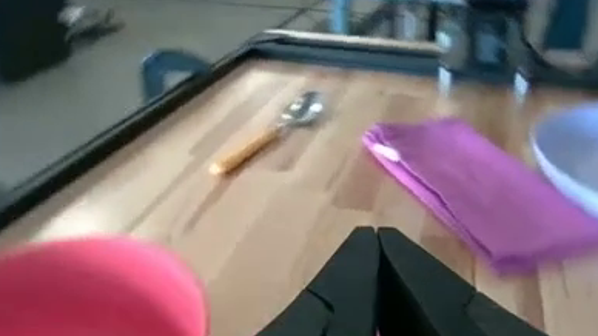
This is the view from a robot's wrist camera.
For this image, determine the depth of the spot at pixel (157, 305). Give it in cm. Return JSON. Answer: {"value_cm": 27.6}
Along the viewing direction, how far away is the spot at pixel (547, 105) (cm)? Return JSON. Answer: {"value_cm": 62.8}
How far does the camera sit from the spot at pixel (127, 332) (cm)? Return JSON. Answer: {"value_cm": 28.7}
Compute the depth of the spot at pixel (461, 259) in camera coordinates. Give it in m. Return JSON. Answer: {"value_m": 0.367}
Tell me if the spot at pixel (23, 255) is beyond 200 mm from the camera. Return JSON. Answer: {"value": true}
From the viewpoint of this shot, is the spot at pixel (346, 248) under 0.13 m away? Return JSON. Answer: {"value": true}
